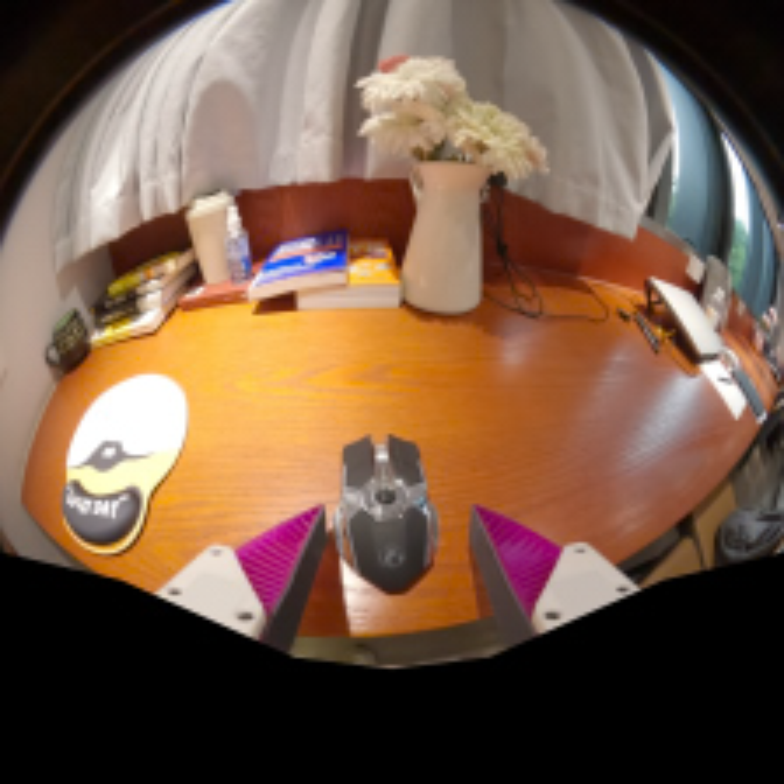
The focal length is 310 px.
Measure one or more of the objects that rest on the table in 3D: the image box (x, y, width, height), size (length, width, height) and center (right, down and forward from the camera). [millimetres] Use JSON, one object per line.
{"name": "black computer mouse", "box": [336, 434, 102, 161], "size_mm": [113, 65, 38], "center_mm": [-4, 84, 202]}

